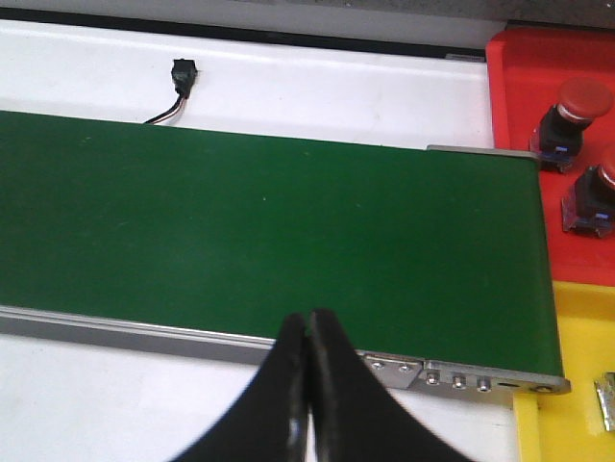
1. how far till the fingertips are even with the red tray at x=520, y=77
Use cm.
37.3 cm.
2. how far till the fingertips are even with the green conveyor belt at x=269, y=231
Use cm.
18.6 cm.
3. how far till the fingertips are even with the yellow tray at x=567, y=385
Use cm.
11.0 cm.
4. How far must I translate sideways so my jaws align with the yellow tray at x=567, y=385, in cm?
14.0 cm right.
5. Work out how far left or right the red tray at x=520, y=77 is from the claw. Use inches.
8.1 in right.
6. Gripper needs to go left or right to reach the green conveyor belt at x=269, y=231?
Left.
